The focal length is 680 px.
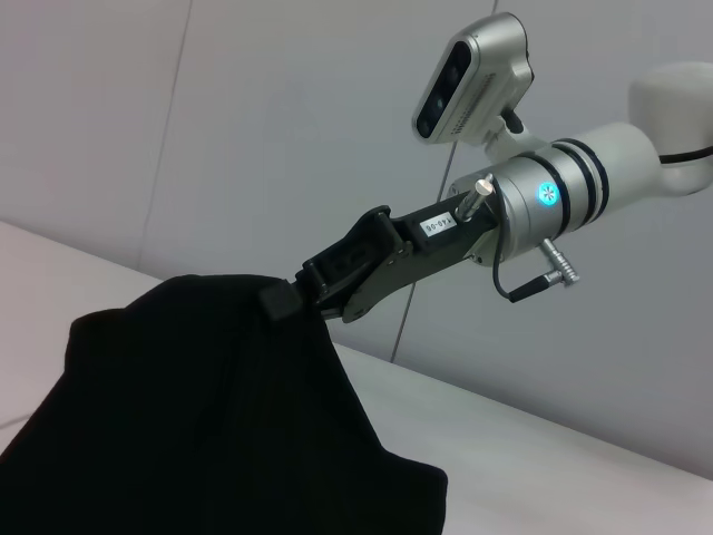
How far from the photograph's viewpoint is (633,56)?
0.739 meters

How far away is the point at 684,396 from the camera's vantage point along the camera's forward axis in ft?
2.493

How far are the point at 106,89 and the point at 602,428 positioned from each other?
2.487 feet

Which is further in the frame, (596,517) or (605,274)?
(605,274)

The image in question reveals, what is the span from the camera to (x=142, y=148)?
0.915 meters

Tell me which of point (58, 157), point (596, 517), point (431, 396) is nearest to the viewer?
point (596, 517)

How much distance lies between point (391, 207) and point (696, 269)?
0.345 m

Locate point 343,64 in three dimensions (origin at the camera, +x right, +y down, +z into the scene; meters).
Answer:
(-0.007, -0.252, 0.827)

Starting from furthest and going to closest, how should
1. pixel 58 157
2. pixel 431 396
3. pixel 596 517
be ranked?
pixel 58 157 → pixel 431 396 → pixel 596 517

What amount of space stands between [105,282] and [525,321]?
0.515 meters

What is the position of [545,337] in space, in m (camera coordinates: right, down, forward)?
(0.229, 0.077, 0.797)

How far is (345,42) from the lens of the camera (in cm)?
82.3

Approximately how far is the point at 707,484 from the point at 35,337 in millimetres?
685

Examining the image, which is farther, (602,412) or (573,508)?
(602,412)

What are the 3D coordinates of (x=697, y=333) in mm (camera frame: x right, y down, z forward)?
(381, 69, 750)

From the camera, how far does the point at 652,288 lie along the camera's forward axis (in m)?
0.758

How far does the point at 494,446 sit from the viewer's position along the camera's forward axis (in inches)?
26.07

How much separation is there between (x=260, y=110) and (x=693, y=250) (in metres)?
0.532

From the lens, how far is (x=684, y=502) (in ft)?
2.122

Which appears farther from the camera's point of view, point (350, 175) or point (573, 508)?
point (350, 175)

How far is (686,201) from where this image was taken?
0.742m

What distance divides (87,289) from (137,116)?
25.4cm

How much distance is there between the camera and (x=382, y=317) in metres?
0.851
